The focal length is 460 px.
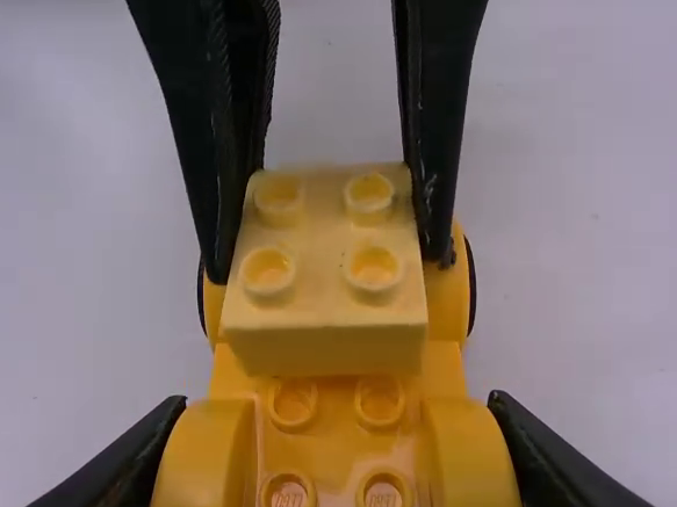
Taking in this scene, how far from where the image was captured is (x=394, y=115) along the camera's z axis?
0.586 ft

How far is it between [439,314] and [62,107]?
7.21 inches

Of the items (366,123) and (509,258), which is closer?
(509,258)

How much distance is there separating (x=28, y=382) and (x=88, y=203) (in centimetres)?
6.4

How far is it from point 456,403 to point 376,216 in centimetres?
3.7

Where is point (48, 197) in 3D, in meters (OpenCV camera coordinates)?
(-0.101, -0.019, 0.156)

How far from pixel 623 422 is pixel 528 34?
0.601 ft

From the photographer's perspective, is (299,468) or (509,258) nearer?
(299,468)

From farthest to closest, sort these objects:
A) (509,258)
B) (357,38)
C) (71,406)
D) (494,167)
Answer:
(357,38), (494,167), (509,258), (71,406)

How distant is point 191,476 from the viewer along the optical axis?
0.068 meters

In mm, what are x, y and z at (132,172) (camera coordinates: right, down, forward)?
(-74, -29, 162)

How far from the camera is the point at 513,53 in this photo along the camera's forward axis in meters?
0.204

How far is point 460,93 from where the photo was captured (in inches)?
2.84

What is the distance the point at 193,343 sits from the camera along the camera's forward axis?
119mm

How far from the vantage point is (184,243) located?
0.462 ft

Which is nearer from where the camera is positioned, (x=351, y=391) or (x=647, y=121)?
(x=351, y=391)

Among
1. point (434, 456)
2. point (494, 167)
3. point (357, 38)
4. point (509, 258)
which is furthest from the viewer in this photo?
point (357, 38)

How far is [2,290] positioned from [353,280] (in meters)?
0.115

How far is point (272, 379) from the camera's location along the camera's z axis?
8.9 cm

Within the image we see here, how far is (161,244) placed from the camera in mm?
141

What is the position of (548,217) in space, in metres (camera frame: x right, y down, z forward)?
(0.066, -0.011, 0.143)

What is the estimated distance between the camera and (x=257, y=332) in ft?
0.248

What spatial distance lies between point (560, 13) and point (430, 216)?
0.208 metres
